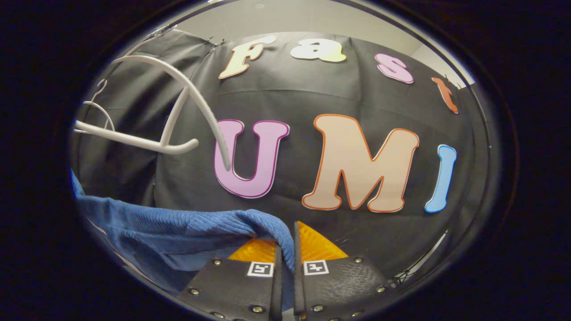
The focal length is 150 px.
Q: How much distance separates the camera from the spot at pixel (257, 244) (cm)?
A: 9.4 cm
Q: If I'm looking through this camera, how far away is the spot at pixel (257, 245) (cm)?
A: 9.1 cm
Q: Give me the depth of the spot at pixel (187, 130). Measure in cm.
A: 49.6 cm
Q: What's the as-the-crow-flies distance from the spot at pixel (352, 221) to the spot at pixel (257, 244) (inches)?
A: 14.2 in
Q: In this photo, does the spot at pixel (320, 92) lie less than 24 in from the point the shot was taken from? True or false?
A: true
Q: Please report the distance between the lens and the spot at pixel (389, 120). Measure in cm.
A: 34.7 cm
